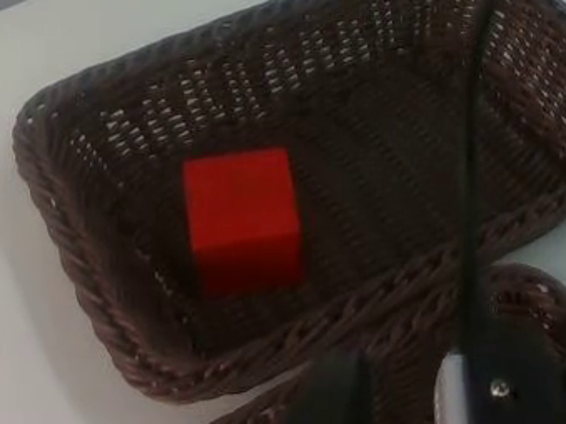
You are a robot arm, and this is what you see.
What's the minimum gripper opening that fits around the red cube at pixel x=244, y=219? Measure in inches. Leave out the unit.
2.0
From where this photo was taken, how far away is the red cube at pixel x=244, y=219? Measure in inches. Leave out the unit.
18.4
